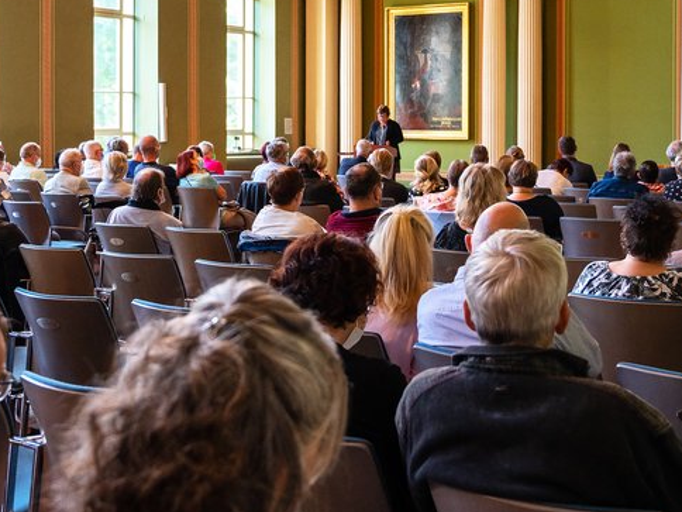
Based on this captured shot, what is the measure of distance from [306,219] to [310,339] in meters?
4.72

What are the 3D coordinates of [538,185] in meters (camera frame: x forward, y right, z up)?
(10.62, 1.80, 0.64)

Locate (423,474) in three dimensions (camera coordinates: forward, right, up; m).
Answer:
(2.16, 0.15, -0.40)

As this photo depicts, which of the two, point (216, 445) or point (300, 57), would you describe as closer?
point (216, 445)

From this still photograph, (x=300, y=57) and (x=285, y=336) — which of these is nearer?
(x=285, y=336)

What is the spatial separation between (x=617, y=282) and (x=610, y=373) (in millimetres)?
315

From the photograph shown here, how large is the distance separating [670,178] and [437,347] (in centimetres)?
794

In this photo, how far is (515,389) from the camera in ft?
6.94

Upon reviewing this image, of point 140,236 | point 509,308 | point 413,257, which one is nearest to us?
point 509,308

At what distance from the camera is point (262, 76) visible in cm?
1740

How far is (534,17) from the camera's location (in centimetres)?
1597

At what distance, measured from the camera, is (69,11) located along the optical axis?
14.0 metres

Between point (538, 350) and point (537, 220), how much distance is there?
4713 millimetres

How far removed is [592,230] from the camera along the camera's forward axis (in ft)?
21.8

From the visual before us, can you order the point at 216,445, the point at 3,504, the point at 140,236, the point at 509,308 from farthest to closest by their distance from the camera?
the point at 140,236, the point at 3,504, the point at 509,308, the point at 216,445

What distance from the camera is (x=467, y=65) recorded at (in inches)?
664

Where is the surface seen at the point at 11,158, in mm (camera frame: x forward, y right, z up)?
(13468, -3827, 1130)

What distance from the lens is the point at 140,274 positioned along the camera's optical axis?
540cm

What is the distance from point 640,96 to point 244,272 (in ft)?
40.0

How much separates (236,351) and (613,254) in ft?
18.9

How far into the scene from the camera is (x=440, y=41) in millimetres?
17111

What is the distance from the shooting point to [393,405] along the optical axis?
252cm

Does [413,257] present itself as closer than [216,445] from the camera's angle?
No
